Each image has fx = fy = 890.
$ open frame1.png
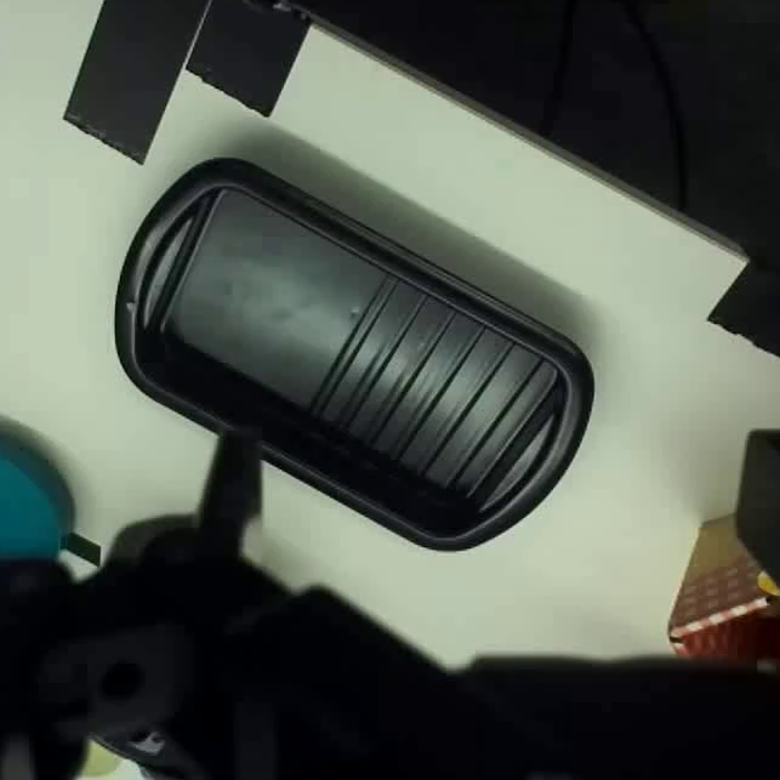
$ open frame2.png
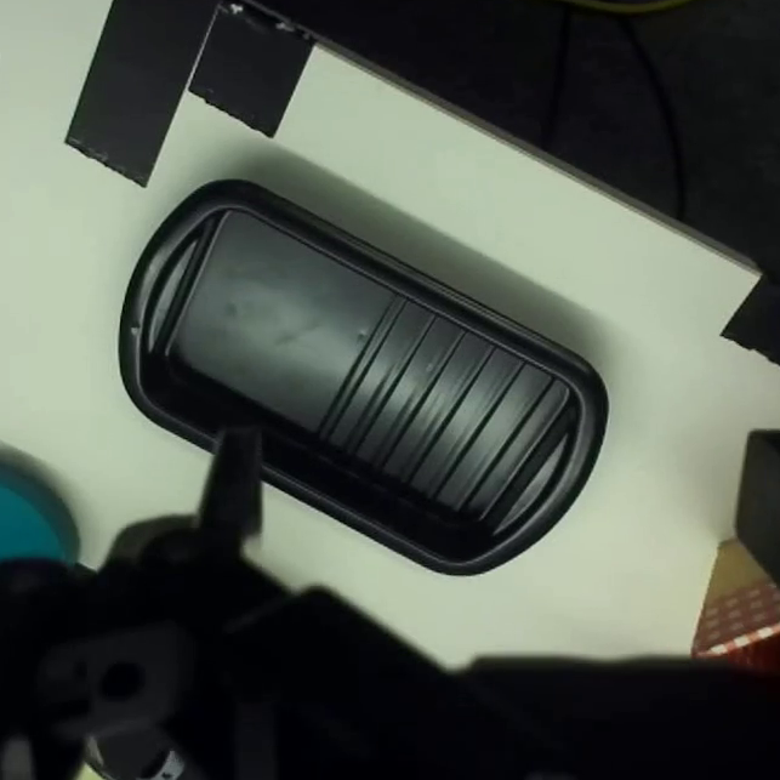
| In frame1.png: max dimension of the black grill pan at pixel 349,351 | 0.26 meters |
